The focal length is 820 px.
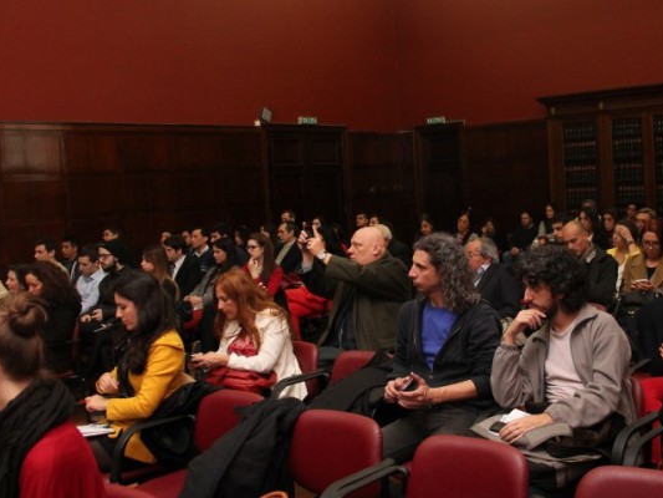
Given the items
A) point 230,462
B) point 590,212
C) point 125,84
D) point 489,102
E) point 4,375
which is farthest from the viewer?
point 489,102

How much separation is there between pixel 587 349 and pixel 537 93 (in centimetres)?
1027

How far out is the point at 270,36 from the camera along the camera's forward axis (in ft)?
41.8

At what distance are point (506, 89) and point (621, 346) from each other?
10570 mm

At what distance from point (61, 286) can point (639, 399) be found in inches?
178

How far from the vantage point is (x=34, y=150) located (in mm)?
10303

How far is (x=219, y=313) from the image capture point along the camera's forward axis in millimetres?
4514

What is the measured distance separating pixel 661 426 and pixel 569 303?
22.9 inches

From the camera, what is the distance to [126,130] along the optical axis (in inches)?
435

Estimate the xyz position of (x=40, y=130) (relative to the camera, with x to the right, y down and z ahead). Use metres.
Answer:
(-3.55, -1.45, 10.31)

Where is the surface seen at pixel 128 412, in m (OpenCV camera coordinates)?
(-0.88, 0.71, 3.65)

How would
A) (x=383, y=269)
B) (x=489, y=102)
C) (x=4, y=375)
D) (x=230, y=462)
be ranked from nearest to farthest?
1. (x=4, y=375)
2. (x=230, y=462)
3. (x=383, y=269)
4. (x=489, y=102)

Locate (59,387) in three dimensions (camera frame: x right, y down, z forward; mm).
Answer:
(-772, 394, 2395)

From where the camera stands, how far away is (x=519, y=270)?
3.44 meters

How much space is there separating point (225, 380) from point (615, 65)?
31.4 ft

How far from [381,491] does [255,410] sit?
1.98 feet

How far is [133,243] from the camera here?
11.2m

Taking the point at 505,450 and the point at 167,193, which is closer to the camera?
the point at 505,450

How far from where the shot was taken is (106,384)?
3.84 meters

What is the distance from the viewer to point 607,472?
7.94 feet

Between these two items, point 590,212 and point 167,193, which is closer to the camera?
point 590,212

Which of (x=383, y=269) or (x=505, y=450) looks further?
(x=383, y=269)

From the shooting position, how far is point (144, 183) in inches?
447
